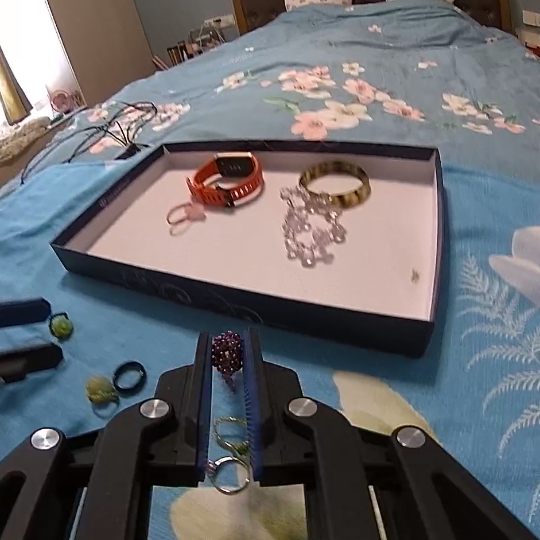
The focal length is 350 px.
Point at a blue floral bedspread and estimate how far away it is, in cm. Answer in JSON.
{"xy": [402, 71], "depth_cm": 78.0}
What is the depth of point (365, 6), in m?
1.408
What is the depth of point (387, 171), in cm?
28.2
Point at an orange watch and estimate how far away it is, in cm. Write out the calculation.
Position in the image: (227, 164)
Endpoints: (194, 200), (257, 159)
Span in the image = √((257 - 194)² + (200 - 159)²) = 75 px
Actual span ≈ 7.1 cm
Depth = focal length · actual span / span in the image = 350 · 7.1 / 75 = 33.1 cm
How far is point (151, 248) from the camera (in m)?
0.295
